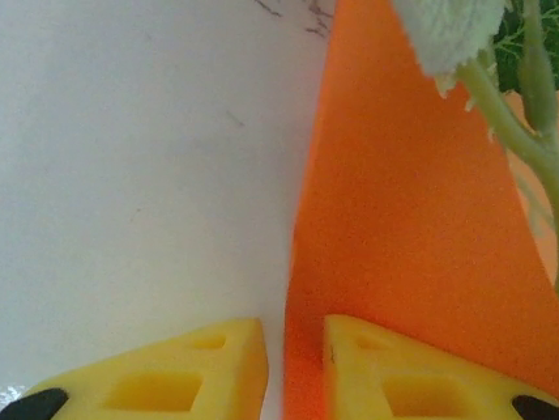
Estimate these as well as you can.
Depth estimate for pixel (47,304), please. 3.2 in.
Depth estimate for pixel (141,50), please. 2.9 in.
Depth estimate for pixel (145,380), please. 2.9 in.
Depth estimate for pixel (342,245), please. 3.3 in.
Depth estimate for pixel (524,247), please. 2.8 in.
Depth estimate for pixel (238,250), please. 3.3 in.
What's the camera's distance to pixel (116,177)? 3.1 in.
